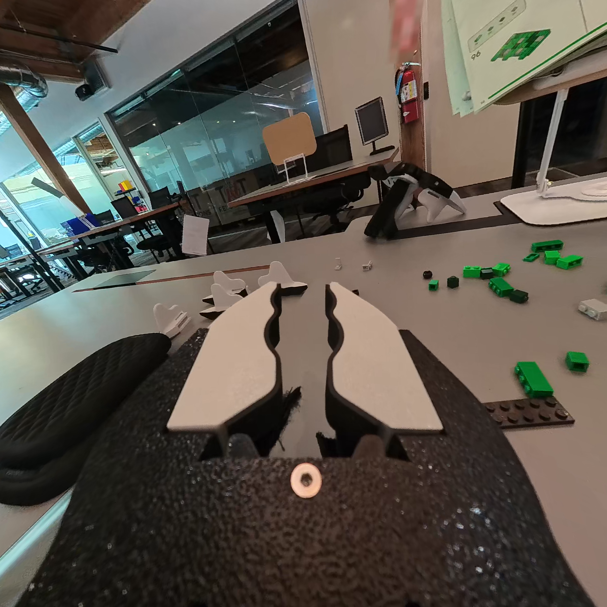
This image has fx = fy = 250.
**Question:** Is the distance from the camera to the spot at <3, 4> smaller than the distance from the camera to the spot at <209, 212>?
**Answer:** Yes

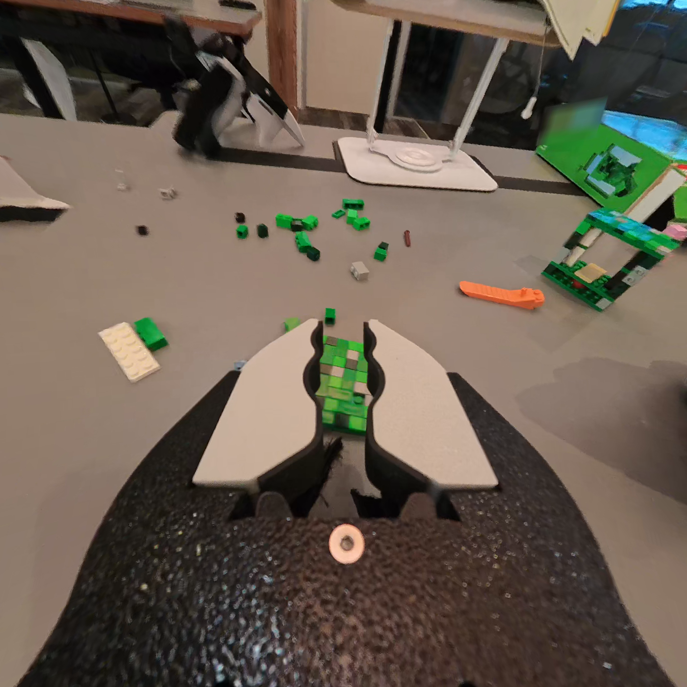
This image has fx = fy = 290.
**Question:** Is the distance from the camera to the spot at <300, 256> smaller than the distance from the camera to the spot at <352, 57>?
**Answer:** Yes

